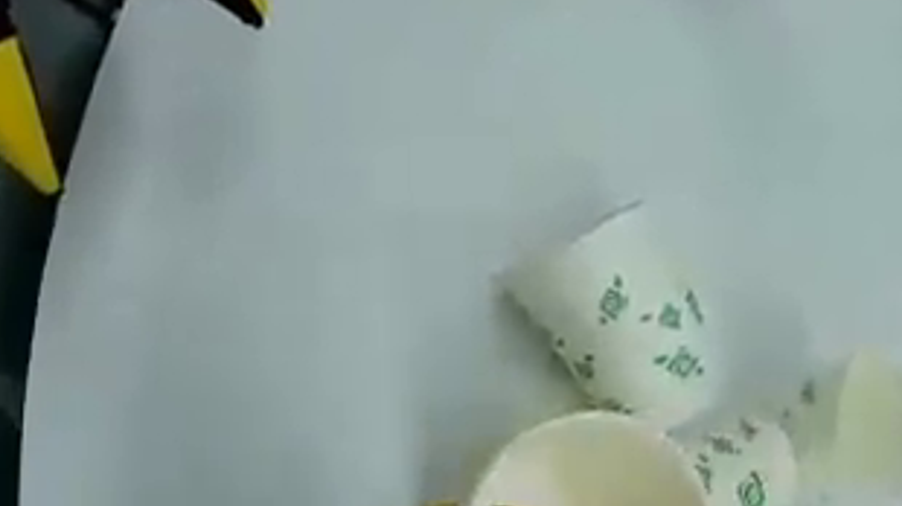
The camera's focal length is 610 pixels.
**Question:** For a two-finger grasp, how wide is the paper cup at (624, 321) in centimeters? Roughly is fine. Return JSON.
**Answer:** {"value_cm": 6}

